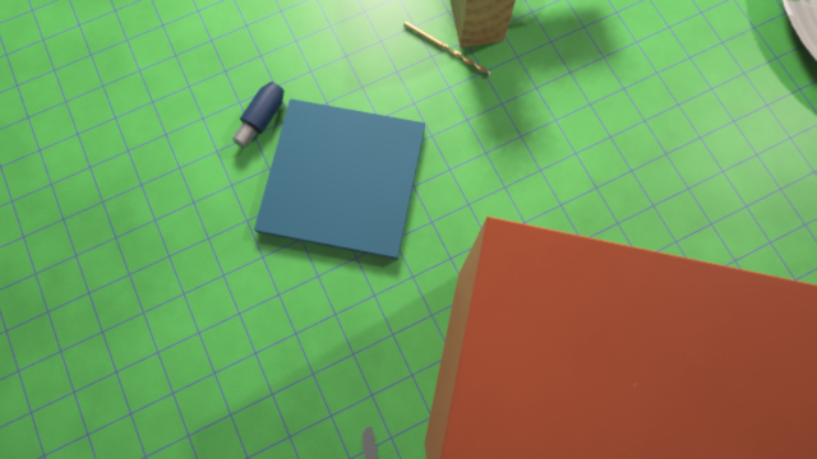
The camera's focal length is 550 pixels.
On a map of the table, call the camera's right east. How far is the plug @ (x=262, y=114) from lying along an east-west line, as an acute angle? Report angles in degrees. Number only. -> 61
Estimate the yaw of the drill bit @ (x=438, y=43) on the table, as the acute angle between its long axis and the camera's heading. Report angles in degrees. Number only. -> 54
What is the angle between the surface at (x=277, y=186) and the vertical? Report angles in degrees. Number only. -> 90
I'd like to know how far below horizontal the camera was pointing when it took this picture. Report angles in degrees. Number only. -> 76
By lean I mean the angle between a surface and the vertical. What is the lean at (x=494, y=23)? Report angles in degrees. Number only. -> 0
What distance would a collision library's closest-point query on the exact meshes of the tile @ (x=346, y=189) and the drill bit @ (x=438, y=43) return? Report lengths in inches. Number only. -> 2.0
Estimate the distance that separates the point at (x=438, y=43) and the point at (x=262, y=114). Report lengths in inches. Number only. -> 4.8
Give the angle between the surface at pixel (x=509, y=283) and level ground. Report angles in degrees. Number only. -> 0
